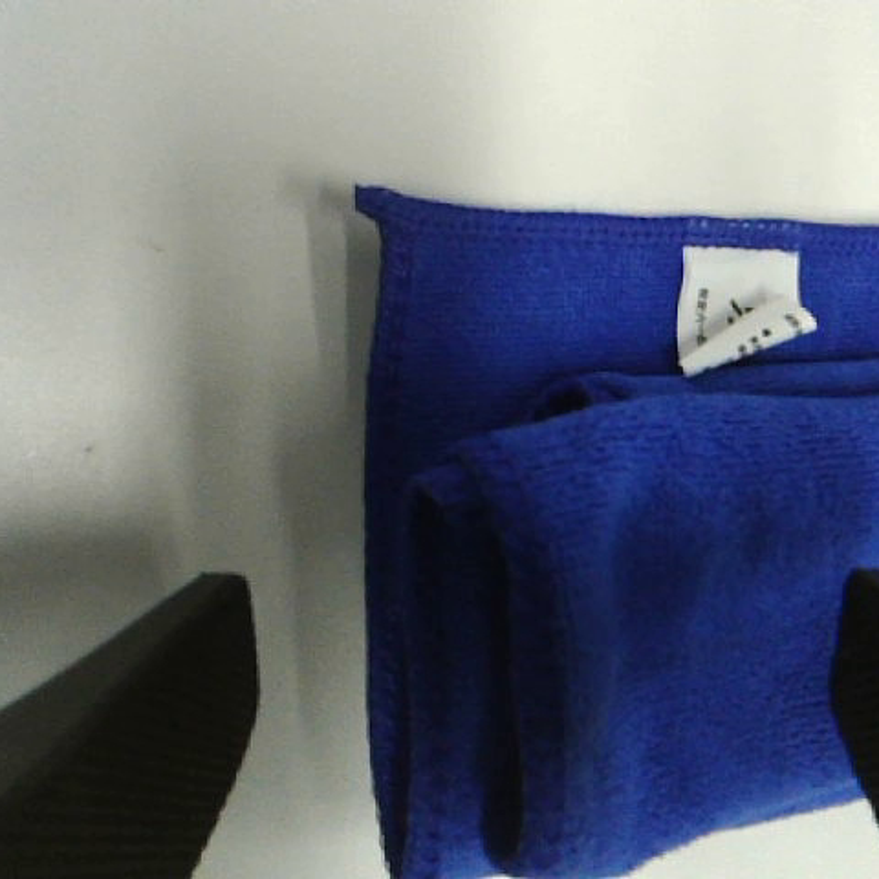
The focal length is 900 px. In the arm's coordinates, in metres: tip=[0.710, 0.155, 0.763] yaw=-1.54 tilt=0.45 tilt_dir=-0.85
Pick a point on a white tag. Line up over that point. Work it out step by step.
White tag: at (731, 308)
Going straight down, the gripper lands at: (464, 565)
Gap right in the picture ~ 0.052 m
Gap up in the picture ~ 0.045 m
Picture right, in the arm's axes = (cos(yaw), sin(yaw)) = (cos(-1.54), sin(-1.54)) = (0.031, -1.000)
Picture up, in the arm's axes = (-sin(yaw), cos(yaw)) = (1.000, 0.031)
Move = gap right * picture right + gap up * picture up = 0.052 * (0.031, -1.000) + 0.045 * (1.000, 0.031) = (0.047, -0.051) m
Goal = tip + move = (0.710, 0.155) + (0.047, -0.051) = (0.757, 0.104) m
Length of the move = sqrt(0.047**2 + (-0.051)**2) = 0.069 m
Already lined up (within 0.02 m)? 0.069 >= 0.02, so no
